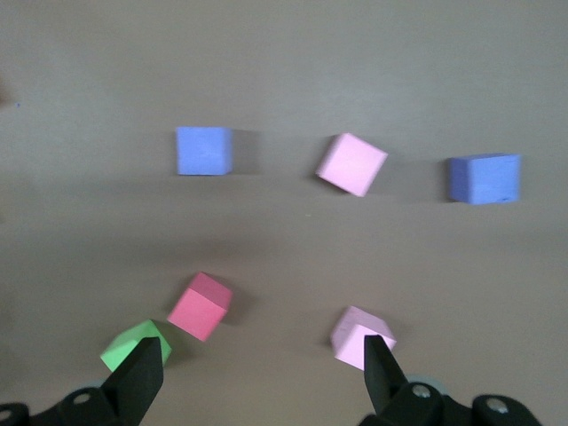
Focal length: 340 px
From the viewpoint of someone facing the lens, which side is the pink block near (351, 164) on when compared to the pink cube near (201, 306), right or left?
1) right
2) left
2
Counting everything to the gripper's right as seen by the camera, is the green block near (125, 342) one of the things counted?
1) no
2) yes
1
